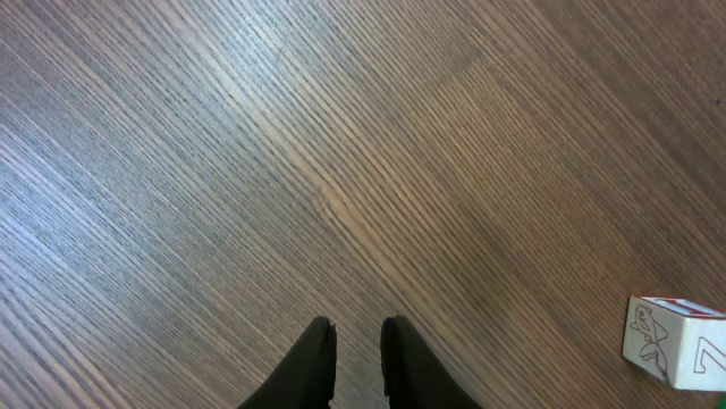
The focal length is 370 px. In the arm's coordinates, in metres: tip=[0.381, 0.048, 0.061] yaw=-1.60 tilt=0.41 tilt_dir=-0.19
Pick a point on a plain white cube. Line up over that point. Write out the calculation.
Plain white cube: at (674, 341)
Going straight down, the gripper lands at: (351, 272)
Error right in the picture ≈ 0.133 m
Error up in the picture ≈ -0.024 m
Picture right, in the arm's axes = (cos(yaw), sin(yaw)) = (cos(-1.60), sin(-1.60)) = (-0.029, -1.000)
Picture up, in the arm's axes = (-sin(yaw), cos(yaw)) = (1.000, -0.029)
Move = error right × picture right + error up × picture up = 0.133 × (-0.029, -1.000) + (-0.024) × (1.000, -0.029) = (-0.028, -0.132) m
Target = tip + move = (0.381, 0.048) + (-0.028, -0.132) = (0.353, -0.084) m
Distance to move = √((-0.028)² + (-0.132)²) = 0.135 m
Lined up before moving (within 0.02 m)? 0.135 ≥ 0.02, so no
